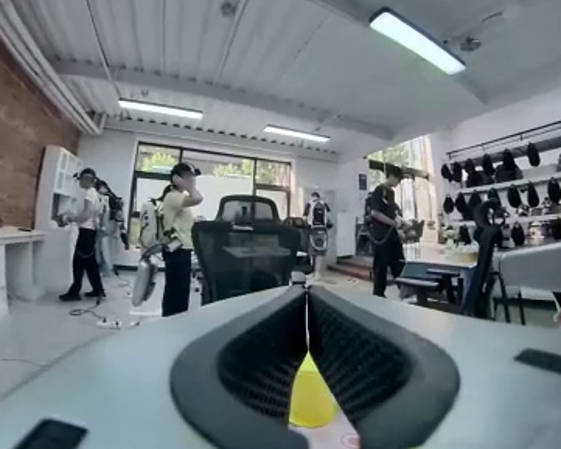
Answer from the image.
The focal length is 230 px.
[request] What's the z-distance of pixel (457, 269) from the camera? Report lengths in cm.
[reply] ~167.4 centimeters
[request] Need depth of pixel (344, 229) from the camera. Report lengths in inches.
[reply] ~213.6 inches
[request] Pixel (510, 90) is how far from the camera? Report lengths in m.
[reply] ~2.014 meters
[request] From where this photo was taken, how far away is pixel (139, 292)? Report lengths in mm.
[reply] ~1748 millimeters
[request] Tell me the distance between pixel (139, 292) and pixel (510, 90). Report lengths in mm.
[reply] ~4860 millimeters
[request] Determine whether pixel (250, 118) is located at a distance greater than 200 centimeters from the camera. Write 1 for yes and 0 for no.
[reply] 1
